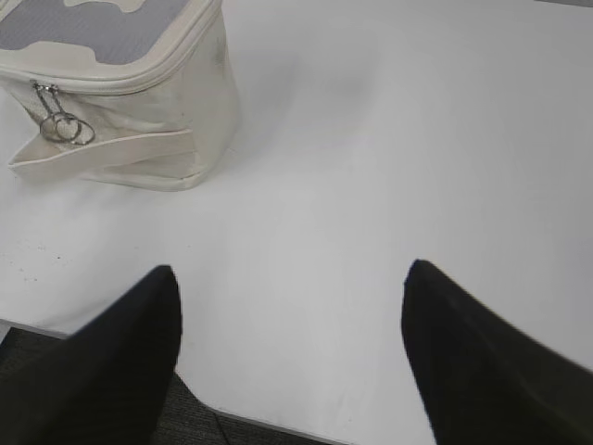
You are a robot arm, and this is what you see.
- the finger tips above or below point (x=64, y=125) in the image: Below.
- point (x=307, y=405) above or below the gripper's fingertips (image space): Below.
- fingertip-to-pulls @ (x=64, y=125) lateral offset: 17 centimeters to the left.
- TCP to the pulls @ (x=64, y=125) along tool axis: 25 centimeters.
